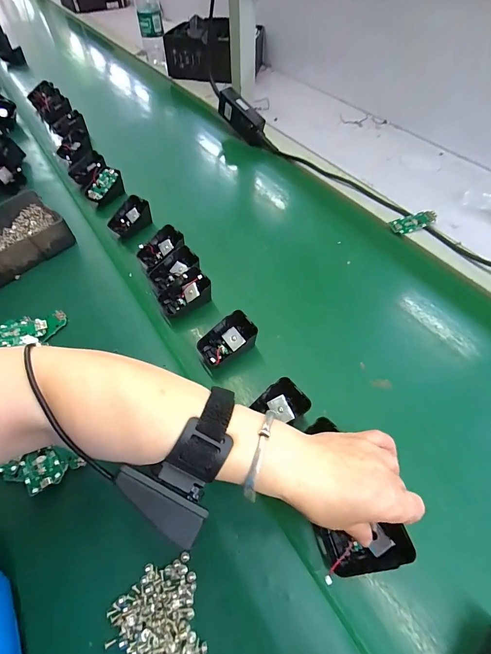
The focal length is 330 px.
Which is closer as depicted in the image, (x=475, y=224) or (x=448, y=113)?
(x=475, y=224)

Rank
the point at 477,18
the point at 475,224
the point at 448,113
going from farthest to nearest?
the point at 448,113 → the point at 477,18 → the point at 475,224

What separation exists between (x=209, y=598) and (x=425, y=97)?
1.20 meters

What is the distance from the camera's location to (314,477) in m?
0.23

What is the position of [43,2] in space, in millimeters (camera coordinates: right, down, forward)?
(-1044, -1676, 1680)

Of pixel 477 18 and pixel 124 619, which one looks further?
pixel 477 18

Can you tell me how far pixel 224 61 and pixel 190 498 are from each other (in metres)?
1.02

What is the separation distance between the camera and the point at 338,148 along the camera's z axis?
0.69 m

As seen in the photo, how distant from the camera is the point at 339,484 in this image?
230mm

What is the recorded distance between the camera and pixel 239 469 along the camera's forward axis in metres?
0.22

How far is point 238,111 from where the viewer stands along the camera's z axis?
66.9 centimetres

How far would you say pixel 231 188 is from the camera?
1036 millimetres

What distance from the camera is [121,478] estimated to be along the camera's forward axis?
0.743 ft

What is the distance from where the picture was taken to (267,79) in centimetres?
90.7

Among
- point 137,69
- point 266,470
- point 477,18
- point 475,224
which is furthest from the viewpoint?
point 137,69

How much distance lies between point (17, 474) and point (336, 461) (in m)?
0.31

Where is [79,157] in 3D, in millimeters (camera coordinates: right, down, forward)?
(-328, -336, 644)

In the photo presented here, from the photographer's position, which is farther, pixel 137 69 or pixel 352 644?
pixel 137 69

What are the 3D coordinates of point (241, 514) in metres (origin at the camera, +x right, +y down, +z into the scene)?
(-0.004, 0.173, 0.301)

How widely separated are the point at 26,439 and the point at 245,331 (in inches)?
9.19

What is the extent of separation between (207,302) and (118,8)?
1643 millimetres

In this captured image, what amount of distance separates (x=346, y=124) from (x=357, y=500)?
2.577 ft

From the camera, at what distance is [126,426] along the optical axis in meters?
0.22
